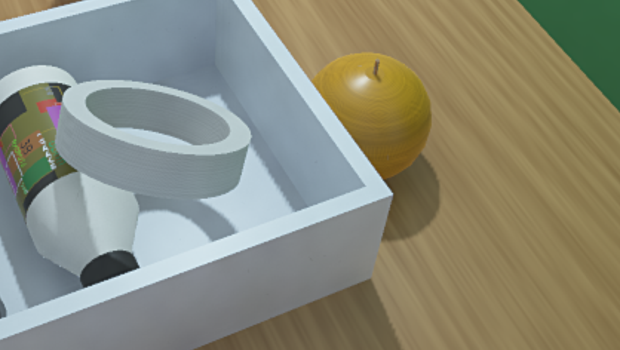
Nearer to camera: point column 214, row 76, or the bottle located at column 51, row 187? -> The bottle located at column 51, row 187
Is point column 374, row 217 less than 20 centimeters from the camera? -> No
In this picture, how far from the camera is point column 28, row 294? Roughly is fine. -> About 49 centimeters
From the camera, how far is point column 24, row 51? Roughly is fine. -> About 53 centimeters
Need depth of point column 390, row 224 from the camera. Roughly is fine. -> About 55 centimeters
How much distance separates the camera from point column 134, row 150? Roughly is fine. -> About 43 centimeters
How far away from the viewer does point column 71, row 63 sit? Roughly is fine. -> About 55 centimeters
